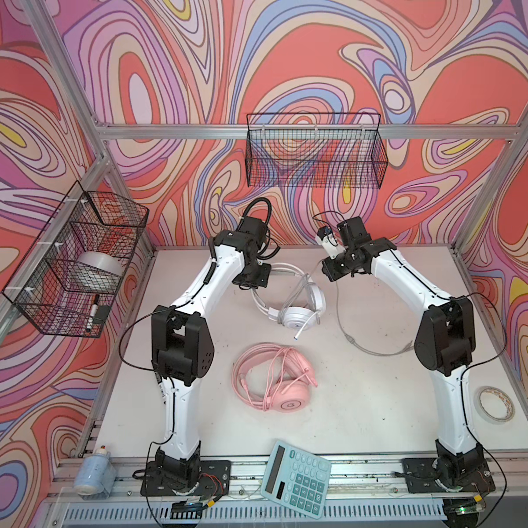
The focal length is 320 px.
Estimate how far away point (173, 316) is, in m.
0.561
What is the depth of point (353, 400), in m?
0.866
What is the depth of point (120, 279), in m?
0.733
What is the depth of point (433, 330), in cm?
56.2
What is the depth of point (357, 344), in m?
0.977
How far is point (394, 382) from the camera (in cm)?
90.5
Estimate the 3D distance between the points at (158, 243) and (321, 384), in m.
0.829
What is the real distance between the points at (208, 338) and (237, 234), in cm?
23.3
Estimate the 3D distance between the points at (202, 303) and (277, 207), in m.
0.679
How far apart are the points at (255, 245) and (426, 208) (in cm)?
75.6
